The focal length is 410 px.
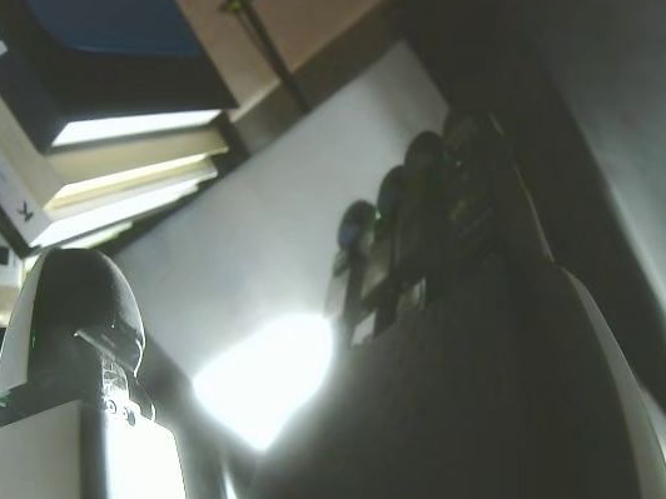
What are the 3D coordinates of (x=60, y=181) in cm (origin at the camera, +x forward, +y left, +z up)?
(24.3, 15.2, 3.7)

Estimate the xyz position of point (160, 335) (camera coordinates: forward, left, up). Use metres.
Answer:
(0.687, 0.279, -0.141)

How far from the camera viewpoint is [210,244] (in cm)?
56.8

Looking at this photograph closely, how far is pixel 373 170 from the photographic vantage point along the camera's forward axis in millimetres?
438

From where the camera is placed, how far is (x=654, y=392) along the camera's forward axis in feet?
1.938

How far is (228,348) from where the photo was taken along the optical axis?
25.14 inches

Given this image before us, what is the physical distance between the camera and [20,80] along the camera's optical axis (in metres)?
0.226

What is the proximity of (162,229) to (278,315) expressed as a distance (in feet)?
0.657

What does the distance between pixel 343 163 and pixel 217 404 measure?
495 mm

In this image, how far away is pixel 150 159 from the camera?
299 millimetres

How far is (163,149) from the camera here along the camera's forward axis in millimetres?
312

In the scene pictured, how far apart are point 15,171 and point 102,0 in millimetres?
123

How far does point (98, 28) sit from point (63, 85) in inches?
2.35

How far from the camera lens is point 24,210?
0.869 ft

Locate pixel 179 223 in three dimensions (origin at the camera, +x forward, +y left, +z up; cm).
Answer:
(57.5, 20.6, 3.5)

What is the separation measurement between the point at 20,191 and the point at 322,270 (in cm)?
31.5

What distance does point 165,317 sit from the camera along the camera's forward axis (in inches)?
26.05

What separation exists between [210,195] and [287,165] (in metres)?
0.122
